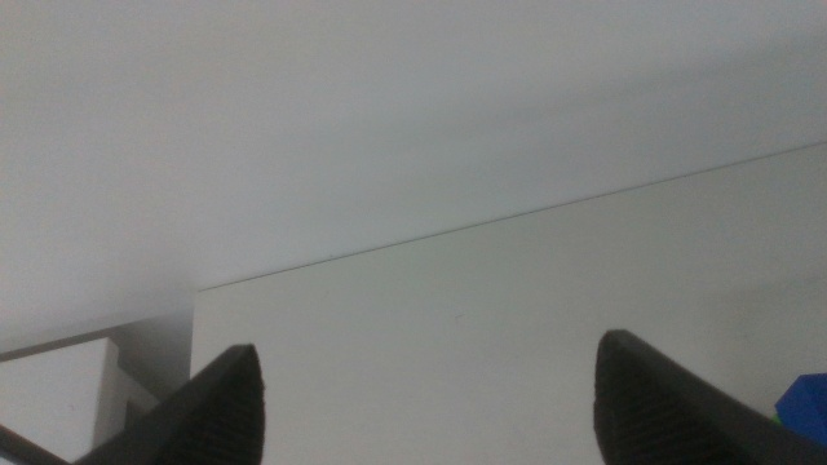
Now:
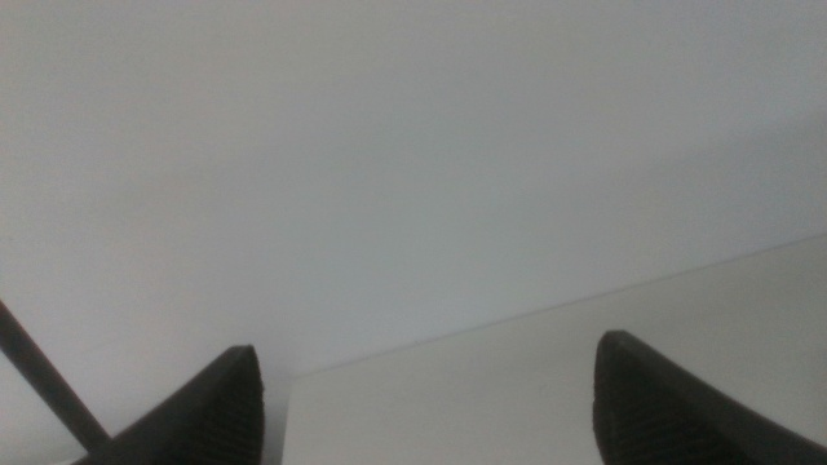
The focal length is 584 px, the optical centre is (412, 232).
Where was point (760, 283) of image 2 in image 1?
[681, 228]
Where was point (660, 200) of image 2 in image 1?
[600, 142]
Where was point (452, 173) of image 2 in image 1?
[384, 109]
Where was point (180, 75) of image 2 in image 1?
out of view
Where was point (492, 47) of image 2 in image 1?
out of view
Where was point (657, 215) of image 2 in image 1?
[594, 155]
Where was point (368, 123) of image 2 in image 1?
[286, 49]
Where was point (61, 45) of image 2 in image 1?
out of view
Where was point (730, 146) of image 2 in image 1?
[680, 91]
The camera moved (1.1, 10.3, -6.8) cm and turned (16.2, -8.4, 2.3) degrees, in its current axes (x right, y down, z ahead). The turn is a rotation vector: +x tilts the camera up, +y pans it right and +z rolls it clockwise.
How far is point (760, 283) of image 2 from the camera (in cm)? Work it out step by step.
Same point in image 1: (681, 228)
Lens distortion: small
Corrected for the turn = (681, 228) rotated by (-16.2, 8.4, -2.3) degrees = (810, 390)
Parallax in y = 390 - 283 = 107 px
Pixels from centre = 390 - 232 = 158 px
Depth = (focal length × move down - pixels from centre × move ahead) / parallax = (584 × 10.3 - 158 × (-6.8)) / 107 = (6015.2 - (-1074.4)) / 107 = 7089.6 / 107 = 66.3 cm
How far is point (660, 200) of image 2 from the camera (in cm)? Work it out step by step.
Same point in image 1: (600, 142)
Lens distortion: small
Corrected for the turn = (600, 142) rotated by (-16.2, 8.4, -2.3) degrees = (698, 298)
Parallax in y = 298 - 200 = 98 px
Pixels from centre = 298 - 232 = 66 px
Depth = (focal length × move down - pixels from centre × move ahead) / parallax = (584 × 10.3 - 66 × (-6.8)) / 98 = (6015.2 - (-448.8)) / 98 = 6464 / 98 = 66.0 cm
